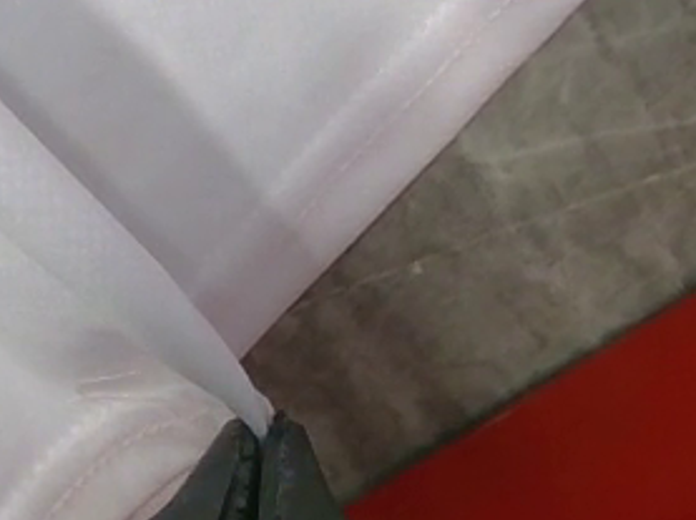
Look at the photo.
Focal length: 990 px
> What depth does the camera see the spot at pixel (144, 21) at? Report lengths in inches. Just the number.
6.0
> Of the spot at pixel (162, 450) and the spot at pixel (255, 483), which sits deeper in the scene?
spot at pixel (162, 450)
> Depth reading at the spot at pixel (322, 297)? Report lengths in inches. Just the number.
7.2
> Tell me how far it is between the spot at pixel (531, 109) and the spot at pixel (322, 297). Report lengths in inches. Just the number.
2.0
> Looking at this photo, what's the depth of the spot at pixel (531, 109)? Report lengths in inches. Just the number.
7.0
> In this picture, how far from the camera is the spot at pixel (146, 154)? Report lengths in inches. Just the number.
6.3
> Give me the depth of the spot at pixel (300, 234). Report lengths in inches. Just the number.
6.8
